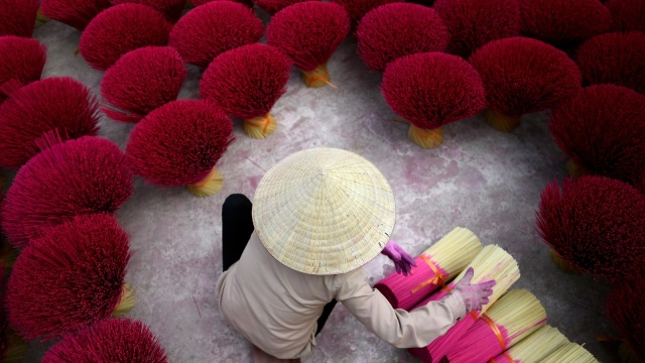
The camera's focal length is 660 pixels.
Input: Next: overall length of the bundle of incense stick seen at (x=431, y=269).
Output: 1.2 ft
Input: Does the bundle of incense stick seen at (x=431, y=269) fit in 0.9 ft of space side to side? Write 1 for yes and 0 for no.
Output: 1
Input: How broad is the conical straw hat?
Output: 1.2 ft
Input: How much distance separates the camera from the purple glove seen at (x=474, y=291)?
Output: 6.5 ft
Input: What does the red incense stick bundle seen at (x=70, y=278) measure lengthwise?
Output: 1.6 ft
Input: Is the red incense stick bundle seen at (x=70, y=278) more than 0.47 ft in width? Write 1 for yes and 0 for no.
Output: 1
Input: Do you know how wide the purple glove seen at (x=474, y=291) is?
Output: 0.3 ft
